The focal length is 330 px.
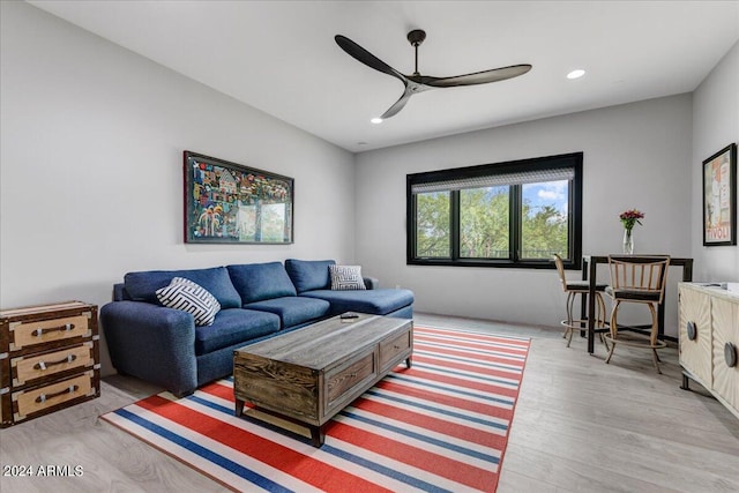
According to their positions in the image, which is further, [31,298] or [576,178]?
[576,178]

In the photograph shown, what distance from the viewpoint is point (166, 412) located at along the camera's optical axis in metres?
2.01

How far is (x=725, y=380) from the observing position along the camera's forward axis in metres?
1.85

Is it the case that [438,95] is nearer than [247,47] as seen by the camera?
No

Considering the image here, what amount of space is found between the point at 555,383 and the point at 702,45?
294 centimetres

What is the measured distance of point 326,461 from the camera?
1.57 metres

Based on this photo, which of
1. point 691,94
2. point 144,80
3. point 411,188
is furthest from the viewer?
point 411,188

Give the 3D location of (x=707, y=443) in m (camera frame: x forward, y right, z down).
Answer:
(1.70, 1.76, 1.03)

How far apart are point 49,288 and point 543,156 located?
5063mm

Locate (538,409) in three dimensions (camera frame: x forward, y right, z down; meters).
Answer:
(2.08, 1.08, 1.04)

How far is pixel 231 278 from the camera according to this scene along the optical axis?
336 centimetres

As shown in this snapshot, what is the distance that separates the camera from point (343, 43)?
1964mm

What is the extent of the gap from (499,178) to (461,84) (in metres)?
2.29

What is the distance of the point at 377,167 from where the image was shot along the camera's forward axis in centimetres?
550

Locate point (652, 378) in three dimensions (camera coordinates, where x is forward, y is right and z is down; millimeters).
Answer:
(2539, 2210, 1026)

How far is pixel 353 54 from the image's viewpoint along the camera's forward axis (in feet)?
6.88

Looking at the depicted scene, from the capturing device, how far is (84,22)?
7.81 ft

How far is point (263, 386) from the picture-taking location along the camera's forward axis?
6.07ft

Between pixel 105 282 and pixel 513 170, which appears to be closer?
pixel 105 282

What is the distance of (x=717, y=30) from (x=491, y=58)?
5.22 feet

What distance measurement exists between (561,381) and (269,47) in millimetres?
3482

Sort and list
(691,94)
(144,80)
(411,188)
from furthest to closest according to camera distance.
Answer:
(411,188) > (691,94) > (144,80)

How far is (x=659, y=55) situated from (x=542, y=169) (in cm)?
156
